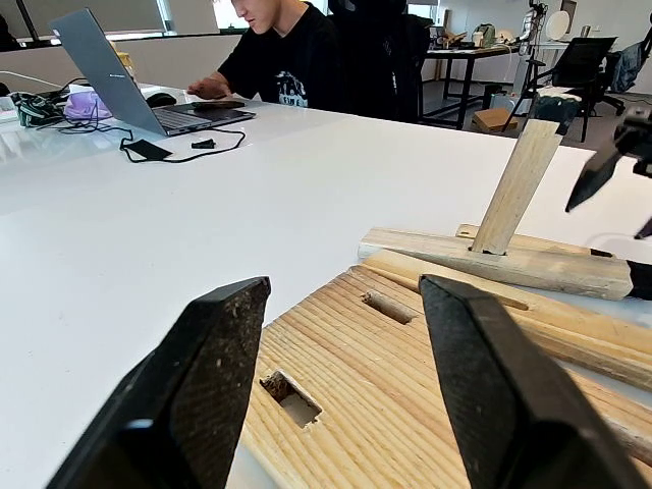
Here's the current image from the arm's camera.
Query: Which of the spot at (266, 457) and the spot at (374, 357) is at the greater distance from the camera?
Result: The spot at (374, 357), it's more distant.
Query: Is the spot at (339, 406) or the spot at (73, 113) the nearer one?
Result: Should be the spot at (339, 406).
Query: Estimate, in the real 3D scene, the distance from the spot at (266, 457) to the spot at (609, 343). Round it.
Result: roughly 8 inches
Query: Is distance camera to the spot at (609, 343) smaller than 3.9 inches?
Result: No.
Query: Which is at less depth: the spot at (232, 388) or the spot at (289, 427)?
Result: The spot at (232, 388), I think.
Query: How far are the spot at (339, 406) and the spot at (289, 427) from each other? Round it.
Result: Somewhere around 1 inch.
